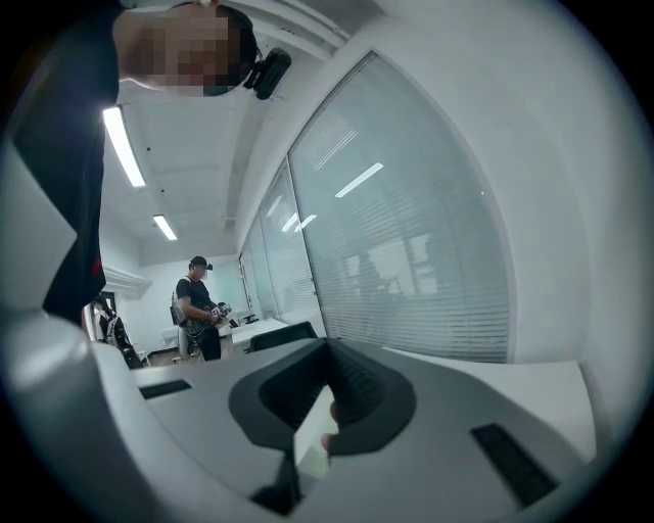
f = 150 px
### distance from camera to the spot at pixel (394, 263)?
Maybe 0.639 meters.

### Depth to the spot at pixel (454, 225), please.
About 0.436 meters.

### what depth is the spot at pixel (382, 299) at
Maybe 0.712 meters.

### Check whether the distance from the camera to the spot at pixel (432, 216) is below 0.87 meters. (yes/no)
yes

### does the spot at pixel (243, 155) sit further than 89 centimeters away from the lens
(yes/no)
yes

